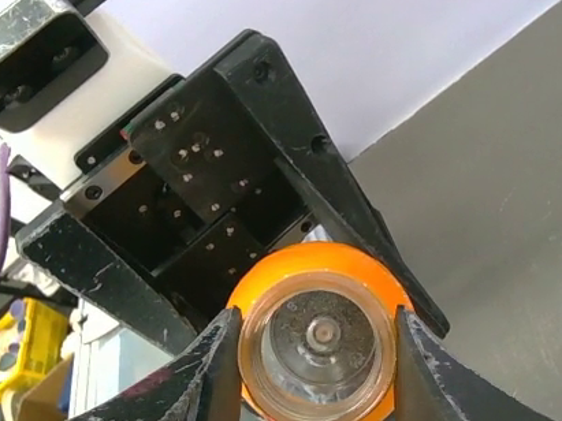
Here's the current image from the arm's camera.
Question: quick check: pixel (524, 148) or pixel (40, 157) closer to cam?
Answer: pixel (40, 157)

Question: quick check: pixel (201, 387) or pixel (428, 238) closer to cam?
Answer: pixel (201, 387)

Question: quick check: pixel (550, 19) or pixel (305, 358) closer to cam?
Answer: pixel (305, 358)

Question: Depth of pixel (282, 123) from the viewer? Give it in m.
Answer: 0.183 metres

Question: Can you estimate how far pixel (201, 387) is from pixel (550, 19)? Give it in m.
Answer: 0.680 metres

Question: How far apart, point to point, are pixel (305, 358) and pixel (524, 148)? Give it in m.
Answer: 0.495 metres

